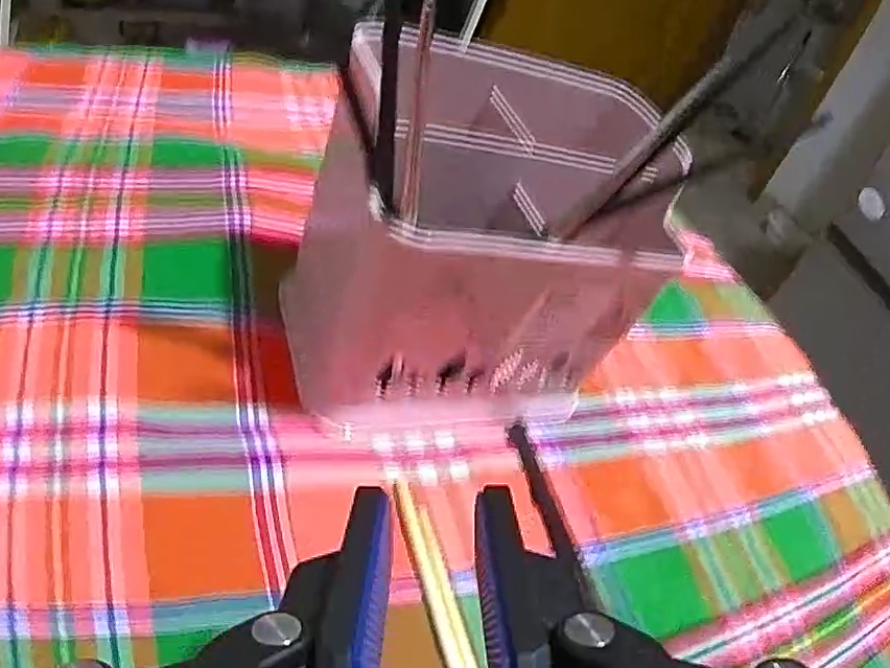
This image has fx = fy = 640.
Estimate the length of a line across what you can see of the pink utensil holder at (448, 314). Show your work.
True size ~ 17.2 cm
Edges: (467, 46), (490, 422)
Size in the image = sqrt((490 - 467)**2 + (422 - 46)**2) = 377 px
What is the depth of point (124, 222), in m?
0.298
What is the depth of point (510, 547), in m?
0.098
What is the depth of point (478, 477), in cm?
28.2
